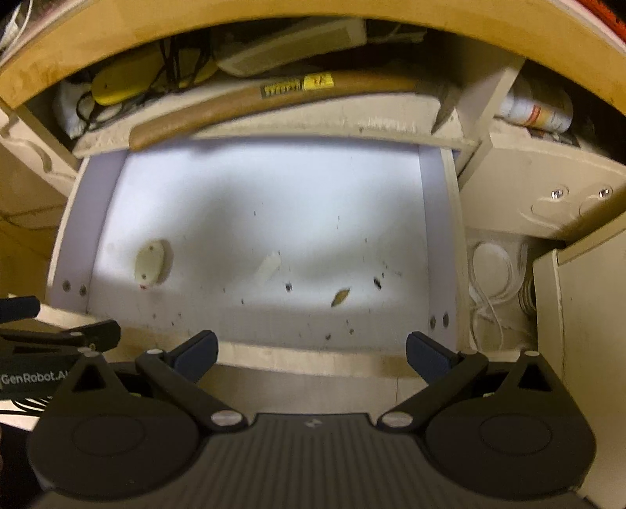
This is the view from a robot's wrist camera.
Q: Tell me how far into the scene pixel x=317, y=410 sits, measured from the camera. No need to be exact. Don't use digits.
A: thirty-three centimetres
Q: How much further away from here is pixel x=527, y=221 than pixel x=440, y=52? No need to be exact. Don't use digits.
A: six centimetres
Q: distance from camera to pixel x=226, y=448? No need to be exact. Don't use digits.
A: five centimetres
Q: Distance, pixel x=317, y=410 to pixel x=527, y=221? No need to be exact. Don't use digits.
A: thirty-six centimetres
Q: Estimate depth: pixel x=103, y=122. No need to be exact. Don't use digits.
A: twenty-six centimetres
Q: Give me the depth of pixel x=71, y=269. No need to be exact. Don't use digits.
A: twenty-six centimetres
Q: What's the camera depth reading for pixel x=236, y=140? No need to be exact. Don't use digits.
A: thirty-four centimetres
